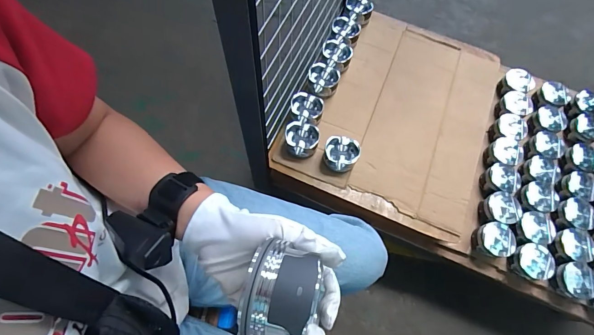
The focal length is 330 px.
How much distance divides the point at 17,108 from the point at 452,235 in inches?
32.41

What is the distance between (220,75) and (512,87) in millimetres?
993

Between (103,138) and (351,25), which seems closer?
(103,138)

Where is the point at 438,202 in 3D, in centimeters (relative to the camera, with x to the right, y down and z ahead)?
(35.1, 8.6, 81.8)

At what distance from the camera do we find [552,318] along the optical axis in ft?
3.09

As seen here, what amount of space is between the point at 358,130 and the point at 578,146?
2.112 feet

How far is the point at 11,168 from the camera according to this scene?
0.656ft

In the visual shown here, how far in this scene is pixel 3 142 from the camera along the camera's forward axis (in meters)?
0.19

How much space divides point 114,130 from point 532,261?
92.1 centimetres

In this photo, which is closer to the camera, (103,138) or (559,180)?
(103,138)

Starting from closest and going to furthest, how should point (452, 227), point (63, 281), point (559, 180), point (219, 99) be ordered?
point (63, 281) < point (452, 227) < point (559, 180) < point (219, 99)

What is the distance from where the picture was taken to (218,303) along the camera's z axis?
1.630 ft

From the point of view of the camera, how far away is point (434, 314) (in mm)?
995

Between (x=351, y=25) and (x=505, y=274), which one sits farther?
(x=351, y=25)

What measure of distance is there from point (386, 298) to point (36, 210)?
0.96 meters

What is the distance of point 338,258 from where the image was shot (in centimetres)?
28.8

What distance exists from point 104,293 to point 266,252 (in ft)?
0.40

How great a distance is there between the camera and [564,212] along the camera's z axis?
855 mm

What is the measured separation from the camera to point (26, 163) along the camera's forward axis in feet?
0.68

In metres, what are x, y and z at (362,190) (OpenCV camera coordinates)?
(0.166, 0.056, 0.831)

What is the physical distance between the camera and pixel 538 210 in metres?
0.85

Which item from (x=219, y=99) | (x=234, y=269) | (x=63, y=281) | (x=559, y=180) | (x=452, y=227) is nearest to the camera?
(x=63, y=281)

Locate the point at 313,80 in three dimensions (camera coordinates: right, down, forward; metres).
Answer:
(0.047, -0.239, 0.915)
